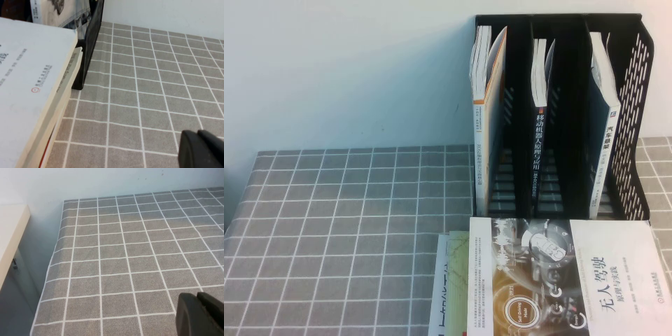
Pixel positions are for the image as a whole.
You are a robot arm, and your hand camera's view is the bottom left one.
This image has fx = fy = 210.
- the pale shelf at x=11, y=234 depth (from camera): 497 mm
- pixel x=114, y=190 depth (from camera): 598 mm
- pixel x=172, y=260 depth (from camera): 385 mm
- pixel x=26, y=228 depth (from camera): 670 mm
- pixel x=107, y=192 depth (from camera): 603 mm
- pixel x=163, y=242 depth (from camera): 426 mm
